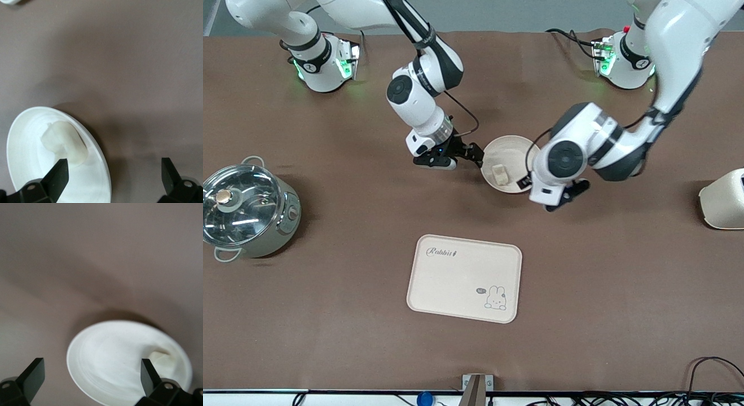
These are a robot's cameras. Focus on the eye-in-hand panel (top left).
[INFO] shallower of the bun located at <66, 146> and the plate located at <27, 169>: bun
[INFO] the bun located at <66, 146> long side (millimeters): 66
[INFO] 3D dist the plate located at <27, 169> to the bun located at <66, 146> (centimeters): 10
